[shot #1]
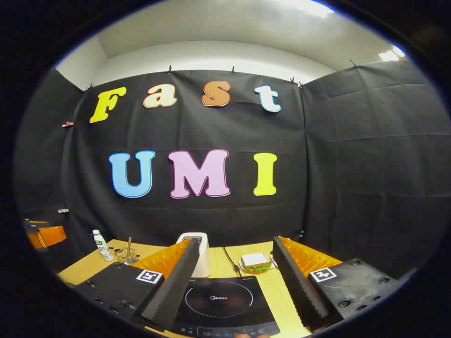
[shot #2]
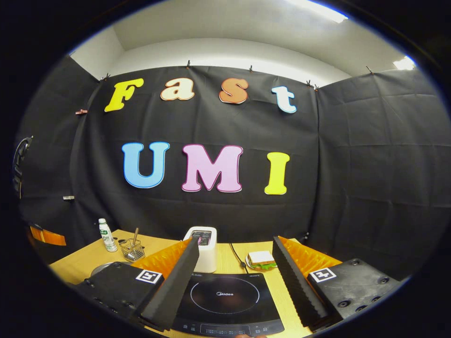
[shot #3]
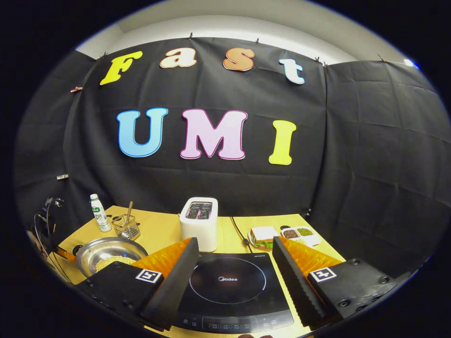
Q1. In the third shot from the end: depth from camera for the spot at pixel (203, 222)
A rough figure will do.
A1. Around 883 millimetres.

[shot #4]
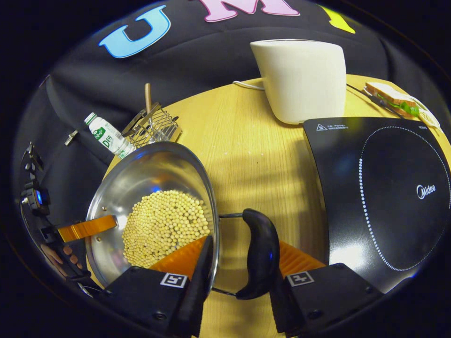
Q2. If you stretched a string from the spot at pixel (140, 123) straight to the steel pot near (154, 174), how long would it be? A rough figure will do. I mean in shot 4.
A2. Estimated: 110 millimetres.

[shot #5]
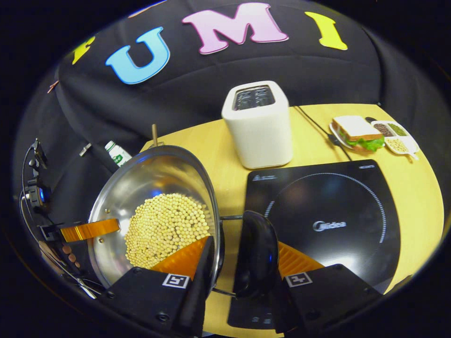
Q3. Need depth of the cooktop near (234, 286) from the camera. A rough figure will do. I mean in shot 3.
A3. 271 millimetres.

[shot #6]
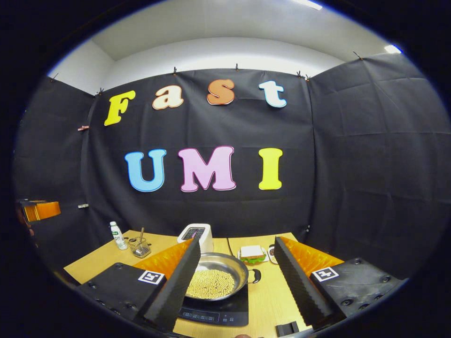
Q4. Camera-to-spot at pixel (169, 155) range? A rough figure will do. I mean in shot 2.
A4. That's 881 millimetres.

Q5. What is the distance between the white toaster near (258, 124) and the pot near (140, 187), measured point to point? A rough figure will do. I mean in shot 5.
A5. That's roughly 249 millimetres.

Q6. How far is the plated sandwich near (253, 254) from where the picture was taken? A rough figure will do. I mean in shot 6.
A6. That's 563 millimetres.

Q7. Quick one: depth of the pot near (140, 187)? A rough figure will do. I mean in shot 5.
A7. Estimated at 247 millimetres.

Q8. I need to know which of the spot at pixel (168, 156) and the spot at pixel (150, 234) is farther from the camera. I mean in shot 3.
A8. My answer is the spot at pixel (168, 156).

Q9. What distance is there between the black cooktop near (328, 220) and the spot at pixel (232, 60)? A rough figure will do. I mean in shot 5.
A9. approx 659 millimetres

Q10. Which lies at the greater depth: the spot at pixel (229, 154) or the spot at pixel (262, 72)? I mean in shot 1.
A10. The spot at pixel (262, 72) is farther.

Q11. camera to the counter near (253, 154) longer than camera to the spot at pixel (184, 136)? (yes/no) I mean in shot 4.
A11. No

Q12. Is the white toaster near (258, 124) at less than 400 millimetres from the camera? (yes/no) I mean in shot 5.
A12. Yes

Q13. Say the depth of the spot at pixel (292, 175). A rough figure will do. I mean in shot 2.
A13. 974 millimetres from the camera.

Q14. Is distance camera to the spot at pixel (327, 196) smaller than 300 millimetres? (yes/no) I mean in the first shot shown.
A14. No

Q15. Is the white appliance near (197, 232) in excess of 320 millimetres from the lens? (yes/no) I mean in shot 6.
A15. Yes

